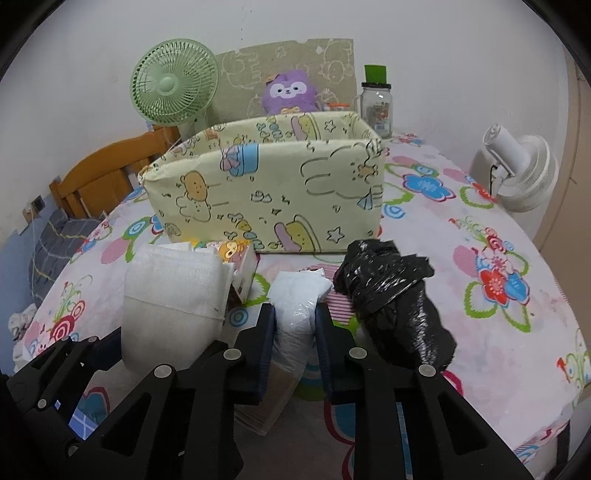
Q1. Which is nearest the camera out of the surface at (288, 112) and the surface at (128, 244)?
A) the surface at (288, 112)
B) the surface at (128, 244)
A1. B

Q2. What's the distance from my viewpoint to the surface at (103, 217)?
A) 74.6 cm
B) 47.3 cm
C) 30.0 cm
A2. A

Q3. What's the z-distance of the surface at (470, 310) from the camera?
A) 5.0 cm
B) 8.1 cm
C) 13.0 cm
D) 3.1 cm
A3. C

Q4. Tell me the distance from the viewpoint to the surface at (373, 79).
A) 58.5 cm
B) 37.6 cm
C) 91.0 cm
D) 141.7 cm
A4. B

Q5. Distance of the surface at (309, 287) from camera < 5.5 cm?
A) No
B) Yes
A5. A

